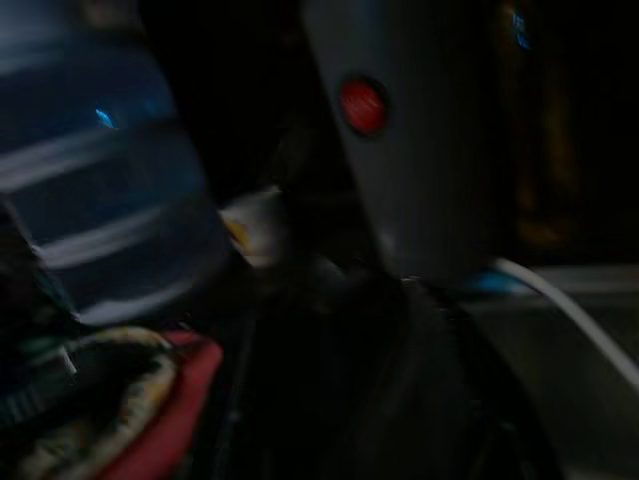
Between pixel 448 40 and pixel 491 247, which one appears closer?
pixel 448 40

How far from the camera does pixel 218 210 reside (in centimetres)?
55.6

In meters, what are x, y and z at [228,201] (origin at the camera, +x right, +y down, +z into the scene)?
(-0.128, -0.042, 0.576)

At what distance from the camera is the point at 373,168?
0.317 meters

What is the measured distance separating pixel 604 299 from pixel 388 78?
9.00 inches

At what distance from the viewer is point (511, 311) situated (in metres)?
0.326

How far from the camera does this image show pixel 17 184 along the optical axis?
1.345 feet

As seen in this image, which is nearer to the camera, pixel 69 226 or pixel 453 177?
pixel 453 177

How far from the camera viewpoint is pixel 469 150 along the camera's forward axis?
30.5 centimetres

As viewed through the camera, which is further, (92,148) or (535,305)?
(92,148)

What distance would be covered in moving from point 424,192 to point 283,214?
0.263m

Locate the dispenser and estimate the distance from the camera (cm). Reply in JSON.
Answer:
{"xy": [419, 130], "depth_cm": 29.0}

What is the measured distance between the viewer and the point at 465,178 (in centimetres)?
30.7

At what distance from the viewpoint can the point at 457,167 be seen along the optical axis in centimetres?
30.2

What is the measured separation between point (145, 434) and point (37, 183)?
0.294 metres

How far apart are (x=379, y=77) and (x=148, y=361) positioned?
295 millimetres

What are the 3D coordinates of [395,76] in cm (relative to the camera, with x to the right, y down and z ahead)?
(5.5, -10.8, 28.1)

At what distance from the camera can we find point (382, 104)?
0.291m
